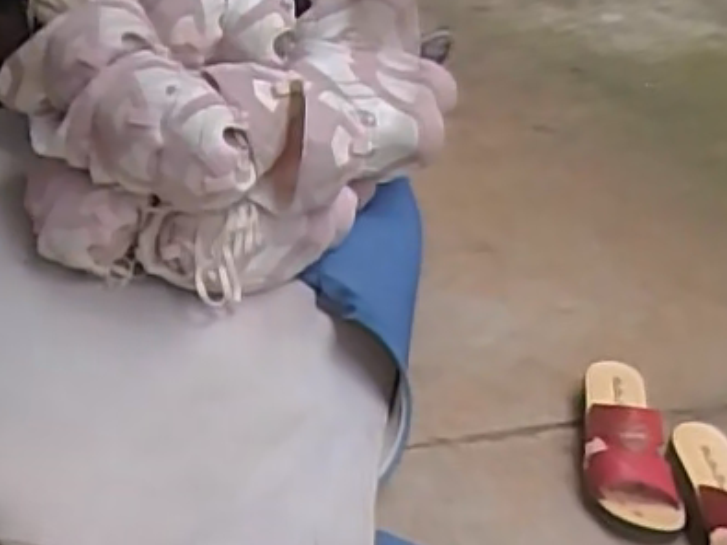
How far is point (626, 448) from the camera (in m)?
1.012
